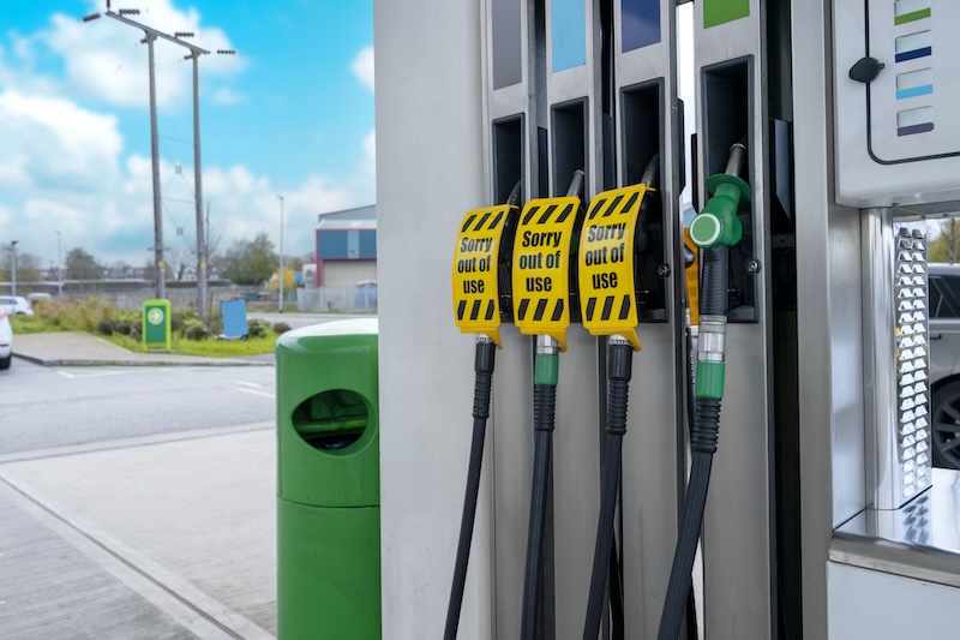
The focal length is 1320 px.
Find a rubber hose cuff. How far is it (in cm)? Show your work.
Pixel: (706, 425)
Endpoints: (703, 453), (709, 398)
Span in pixels = sqrt((709 - 703)**2 + (453 - 398)**2) = 55 px
Real span ~ 9.9 cm
Depth = focal length * real span / span in pixels = 1320 * 9.9 / 55 = 237.6 cm
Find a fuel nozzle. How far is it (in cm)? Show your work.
Pixel: (723, 204)
Endpoints: (709, 247), (743, 143)
Span in pixels = sqrt((743 - 709)**2 + (247 - 143)**2) = 109 px
Real span ~ 20.2 cm
Depth = focal length * real span / span in pixels = 1320 * 20.2 / 109 = 244.6 cm
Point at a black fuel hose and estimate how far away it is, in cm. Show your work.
Pixel: (472, 479)
Endpoints: (453, 638), (489, 340)
Span in pixels = sqrt((489 - 453)**2 + (638 - 340)**2) = 300 px
Real span ~ 63.4 cm
Depth = focal length * real span / span in pixels = 1320 * 63.4 / 300 = 279.0 cm
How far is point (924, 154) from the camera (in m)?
2.291
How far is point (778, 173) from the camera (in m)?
2.516
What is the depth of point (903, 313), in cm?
266.6
